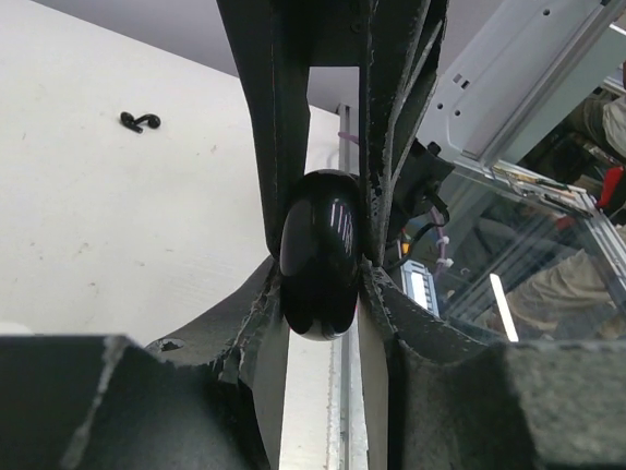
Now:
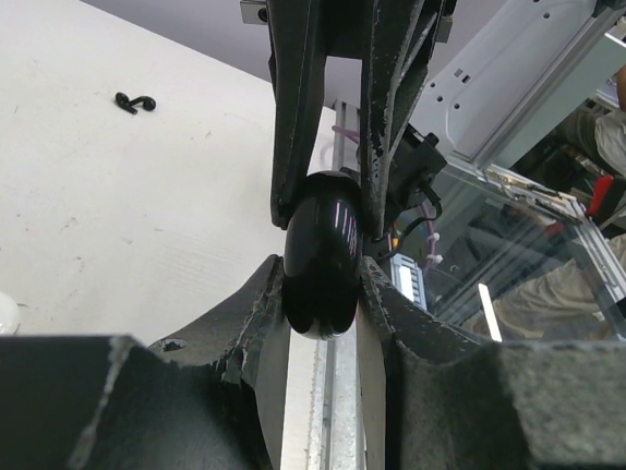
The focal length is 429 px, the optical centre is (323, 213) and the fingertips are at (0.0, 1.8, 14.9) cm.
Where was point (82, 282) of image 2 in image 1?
[97, 309]
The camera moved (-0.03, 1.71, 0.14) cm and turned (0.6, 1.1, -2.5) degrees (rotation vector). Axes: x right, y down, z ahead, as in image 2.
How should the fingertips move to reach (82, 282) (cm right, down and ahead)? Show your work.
In image 1: (97, 309)
Lens distortion: small
Without the rotation = (97, 309) rotated by (-0.6, -1.1, 2.5) degrees = (82, 304)
Shift in y = 304 - 282 = 22 px
Pixels from centre = 304 - 213 = 91 px
Depth = (focal length · move down - pixels from centre · move ahead) / shift = (429 · 1.71 - 91 · 0.14) / 22 = (733.59 - 12.74) / 22 = 720.85 / 22 = 32.8 cm
Right of the camera ≈ -18.6 cm
Down from the camera ≈ 5.4 cm
Offset = (right, down, depth) - fingertips = (-18.6, 5.4, 32.8) - (0.0, 1.8, 14.9) = (-18.6, 3.6, 17.9) cm
Between the fingers? no
